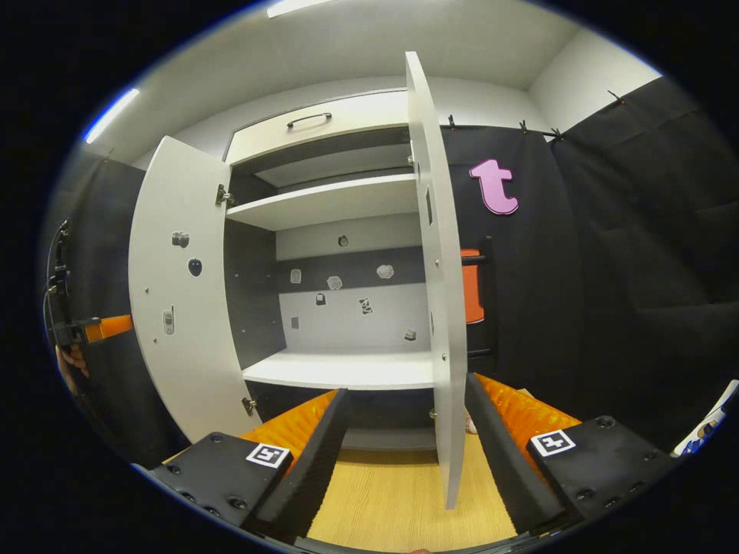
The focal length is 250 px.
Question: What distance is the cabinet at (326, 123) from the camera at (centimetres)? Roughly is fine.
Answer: Close to 61 centimetres.

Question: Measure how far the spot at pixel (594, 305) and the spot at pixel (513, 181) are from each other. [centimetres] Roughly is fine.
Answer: Roughly 84 centimetres.

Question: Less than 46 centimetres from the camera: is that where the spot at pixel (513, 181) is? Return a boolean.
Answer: false

